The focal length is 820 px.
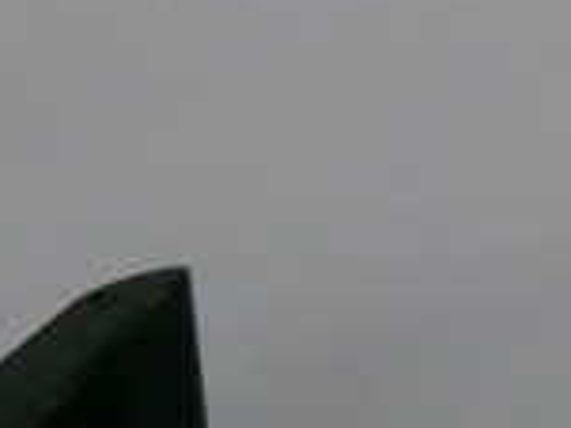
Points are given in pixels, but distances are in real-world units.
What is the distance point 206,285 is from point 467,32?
16.2 centimetres

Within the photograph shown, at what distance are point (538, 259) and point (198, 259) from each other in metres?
0.096

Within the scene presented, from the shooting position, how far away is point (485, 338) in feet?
0.675

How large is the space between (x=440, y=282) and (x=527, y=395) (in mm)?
44

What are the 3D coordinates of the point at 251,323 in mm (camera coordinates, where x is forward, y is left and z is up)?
(219, 8, -29)

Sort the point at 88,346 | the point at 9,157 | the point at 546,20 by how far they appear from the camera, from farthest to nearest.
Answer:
the point at 546,20
the point at 9,157
the point at 88,346

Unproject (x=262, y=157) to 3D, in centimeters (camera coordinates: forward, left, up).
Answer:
(27.4, 0.6, 1.8)

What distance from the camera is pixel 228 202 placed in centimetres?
25.8

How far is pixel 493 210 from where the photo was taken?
9.60 inches

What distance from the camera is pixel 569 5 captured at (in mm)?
338

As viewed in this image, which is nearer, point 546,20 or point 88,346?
point 88,346

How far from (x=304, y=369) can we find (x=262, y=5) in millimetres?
192

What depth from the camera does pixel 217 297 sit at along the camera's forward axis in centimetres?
22.8

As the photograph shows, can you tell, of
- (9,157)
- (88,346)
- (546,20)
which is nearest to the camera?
(88,346)

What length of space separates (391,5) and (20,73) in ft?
0.471

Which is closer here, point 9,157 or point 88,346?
point 88,346

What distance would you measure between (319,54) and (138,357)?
24.8 cm

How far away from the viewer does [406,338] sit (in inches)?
8.23

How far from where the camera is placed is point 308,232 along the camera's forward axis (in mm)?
244

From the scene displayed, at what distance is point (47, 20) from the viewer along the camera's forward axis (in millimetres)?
352

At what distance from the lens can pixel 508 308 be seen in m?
0.213

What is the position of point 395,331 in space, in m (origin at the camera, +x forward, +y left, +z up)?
(0.212, -0.029, -0.030)
